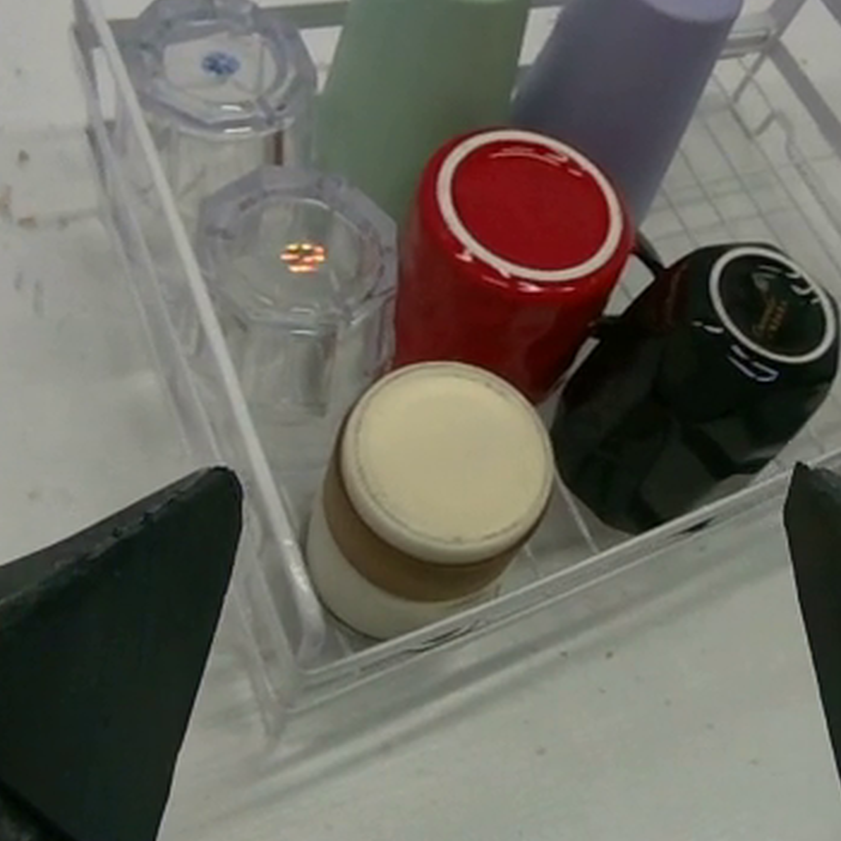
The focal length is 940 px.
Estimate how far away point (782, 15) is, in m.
0.558
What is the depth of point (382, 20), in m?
0.335
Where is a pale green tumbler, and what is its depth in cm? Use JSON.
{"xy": [425, 65], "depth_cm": 33.9}
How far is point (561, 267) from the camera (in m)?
0.327
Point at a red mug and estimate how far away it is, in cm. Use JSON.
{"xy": [516, 238], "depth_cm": 32.7}
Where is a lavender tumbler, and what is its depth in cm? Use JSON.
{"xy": [616, 82], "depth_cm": 38.0}
